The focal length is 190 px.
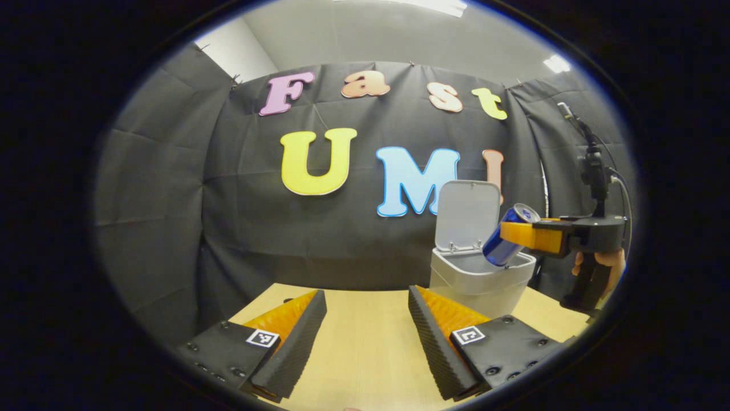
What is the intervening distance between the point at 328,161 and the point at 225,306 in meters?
1.14

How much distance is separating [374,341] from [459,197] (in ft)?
1.74

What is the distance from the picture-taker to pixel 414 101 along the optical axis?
0.74m

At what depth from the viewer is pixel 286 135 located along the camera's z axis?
2.371 feet

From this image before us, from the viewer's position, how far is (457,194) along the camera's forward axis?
460 mm

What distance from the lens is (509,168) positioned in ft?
2.51

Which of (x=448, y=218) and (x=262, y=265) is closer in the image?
(x=448, y=218)

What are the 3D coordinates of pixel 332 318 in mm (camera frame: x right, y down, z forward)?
(-103, 422, 524)

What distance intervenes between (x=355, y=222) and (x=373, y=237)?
0.342ft

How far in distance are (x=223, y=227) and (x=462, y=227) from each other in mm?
1021

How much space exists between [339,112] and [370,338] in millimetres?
1020

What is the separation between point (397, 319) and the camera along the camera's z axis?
0.52 metres

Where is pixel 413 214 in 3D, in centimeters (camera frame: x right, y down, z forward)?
(21.2, 1.8, 74.4)

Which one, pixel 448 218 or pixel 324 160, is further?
pixel 324 160

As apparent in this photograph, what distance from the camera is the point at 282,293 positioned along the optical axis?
67.5 cm

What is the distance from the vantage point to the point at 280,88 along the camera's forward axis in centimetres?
73.4

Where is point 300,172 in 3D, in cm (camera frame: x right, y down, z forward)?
(-26.4, -18.9, 73.4)

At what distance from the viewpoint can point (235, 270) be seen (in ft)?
2.41

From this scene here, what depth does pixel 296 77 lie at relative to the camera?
0.74 meters

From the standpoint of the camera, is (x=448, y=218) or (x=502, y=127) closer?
(x=448, y=218)

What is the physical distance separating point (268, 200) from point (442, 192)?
2.273ft
